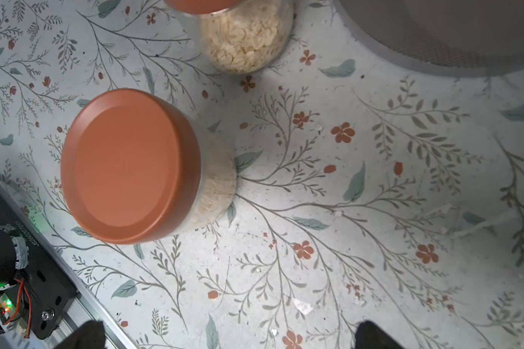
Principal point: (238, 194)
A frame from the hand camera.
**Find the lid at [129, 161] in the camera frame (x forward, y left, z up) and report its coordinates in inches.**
(5.3, 2.1, 0.6)

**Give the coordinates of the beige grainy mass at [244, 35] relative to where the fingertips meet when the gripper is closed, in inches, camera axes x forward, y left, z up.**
(3.7, -0.3, 6.2)

